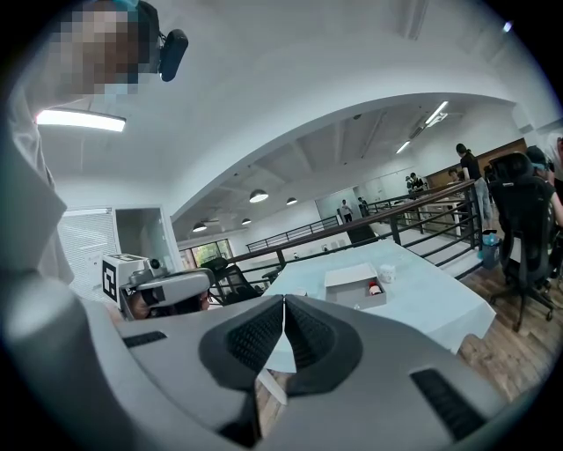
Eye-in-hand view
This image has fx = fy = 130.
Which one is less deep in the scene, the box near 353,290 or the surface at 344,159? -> box near 353,290
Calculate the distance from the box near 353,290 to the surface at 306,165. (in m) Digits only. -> 5.977
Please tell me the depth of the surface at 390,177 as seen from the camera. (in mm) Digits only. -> 5614
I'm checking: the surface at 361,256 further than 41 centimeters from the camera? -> Yes.
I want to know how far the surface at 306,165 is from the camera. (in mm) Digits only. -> 5613
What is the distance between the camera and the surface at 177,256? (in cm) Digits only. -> 216.7
